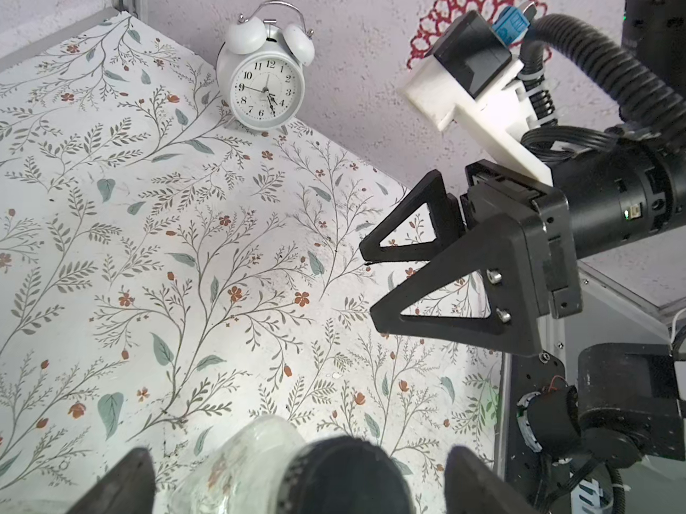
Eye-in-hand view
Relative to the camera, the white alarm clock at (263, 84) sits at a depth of 0.45 m.
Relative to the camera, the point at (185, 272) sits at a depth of 0.35 m.
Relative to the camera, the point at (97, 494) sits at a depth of 0.07 m.
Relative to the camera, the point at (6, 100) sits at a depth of 0.37 m.
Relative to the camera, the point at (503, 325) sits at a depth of 0.19 m.
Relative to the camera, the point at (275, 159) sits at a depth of 0.48 m.
